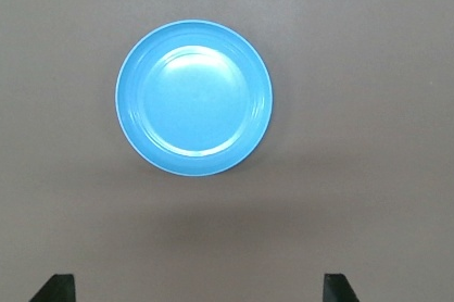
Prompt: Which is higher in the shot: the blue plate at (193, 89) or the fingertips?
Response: In the shot, the blue plate at (193, 89) appears higher than the fingertips.

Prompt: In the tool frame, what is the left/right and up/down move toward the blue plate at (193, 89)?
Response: Approximately 0.033 m left and 0.073 m up.

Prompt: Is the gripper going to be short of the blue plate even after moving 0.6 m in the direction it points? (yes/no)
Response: No

